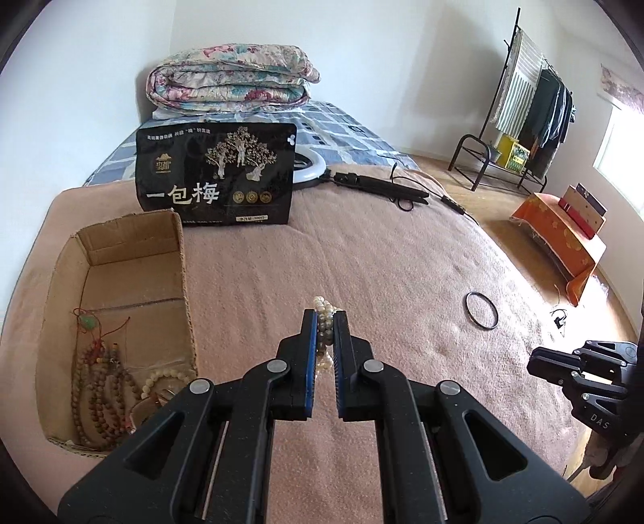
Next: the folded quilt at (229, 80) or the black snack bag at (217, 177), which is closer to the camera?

the black snack bag

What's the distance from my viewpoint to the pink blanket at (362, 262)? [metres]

0.344 m

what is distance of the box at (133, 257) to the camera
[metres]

0.259 m

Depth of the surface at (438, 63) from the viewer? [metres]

1.304 m

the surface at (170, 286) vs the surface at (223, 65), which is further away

the surface at (223, 65)

